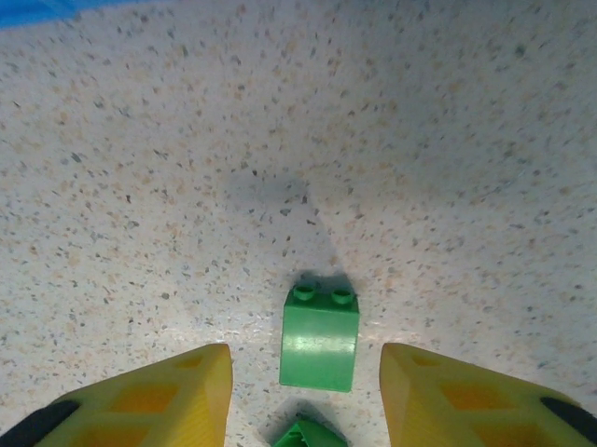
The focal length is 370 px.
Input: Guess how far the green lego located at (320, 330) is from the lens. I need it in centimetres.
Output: 15.1
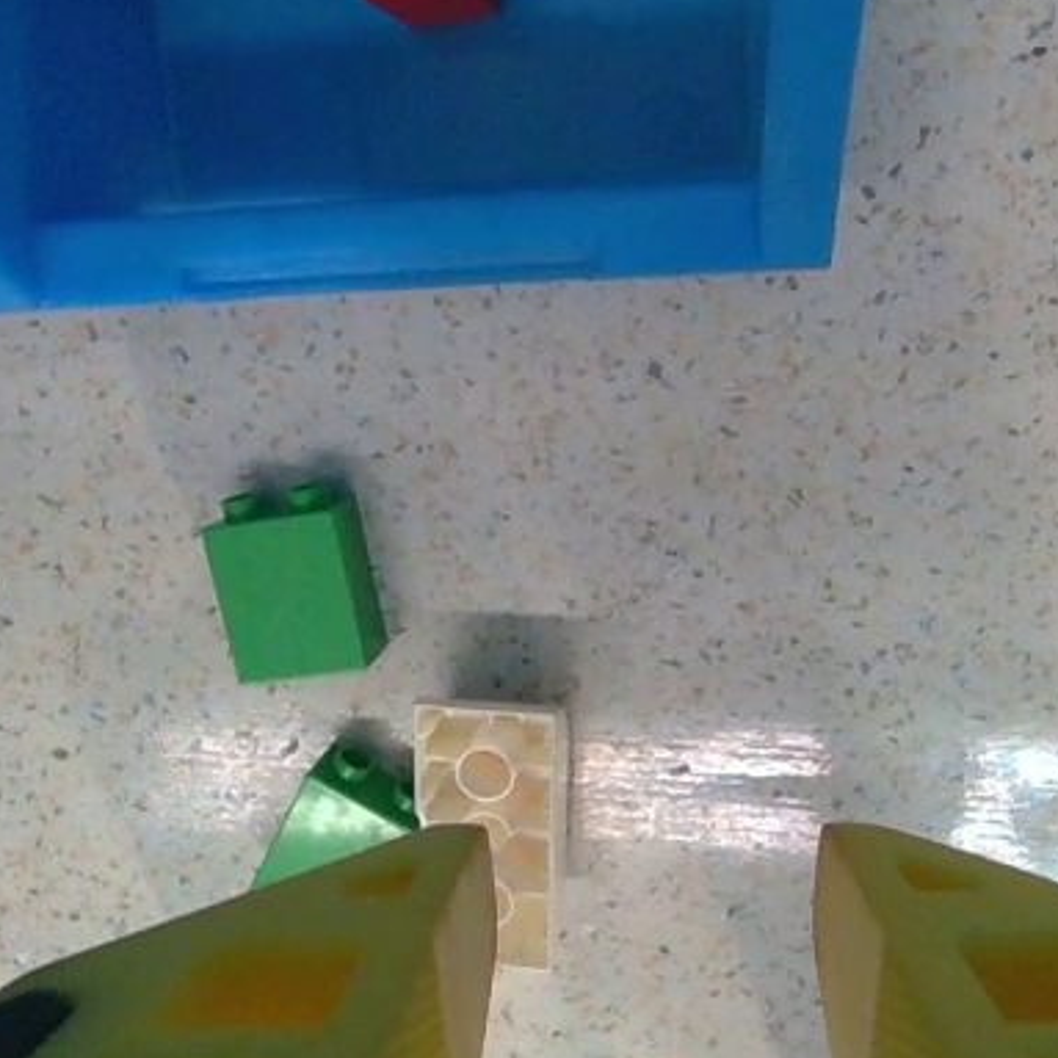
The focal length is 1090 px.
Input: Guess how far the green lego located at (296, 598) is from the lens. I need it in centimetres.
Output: 24.2
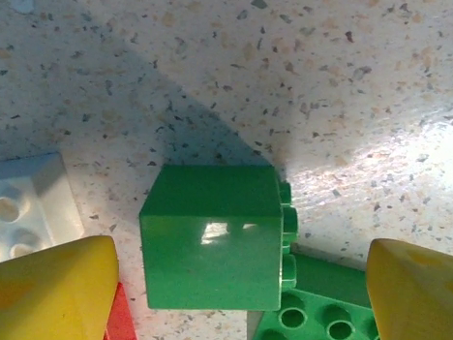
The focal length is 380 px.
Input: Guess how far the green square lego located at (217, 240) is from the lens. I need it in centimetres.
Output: 10.0
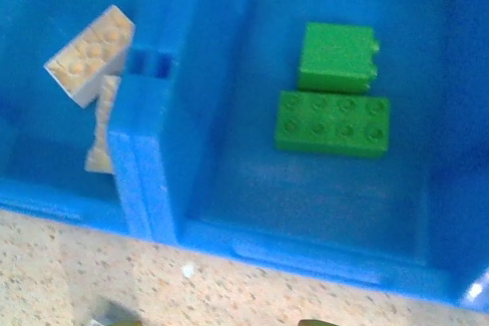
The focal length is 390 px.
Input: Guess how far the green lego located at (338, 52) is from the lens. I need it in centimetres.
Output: 22.3
